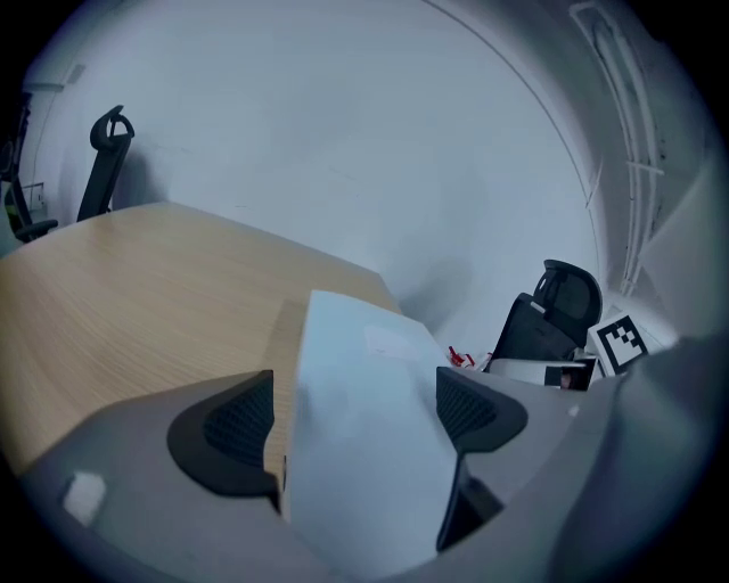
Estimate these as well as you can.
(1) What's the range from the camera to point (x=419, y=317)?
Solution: 913 mm
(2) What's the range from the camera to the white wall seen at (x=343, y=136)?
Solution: 479 mm
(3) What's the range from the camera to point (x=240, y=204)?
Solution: 529 mm
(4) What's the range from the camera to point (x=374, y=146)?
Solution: 509 mm
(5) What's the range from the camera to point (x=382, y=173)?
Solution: 563 mm
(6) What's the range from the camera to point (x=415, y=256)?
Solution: 744 mm
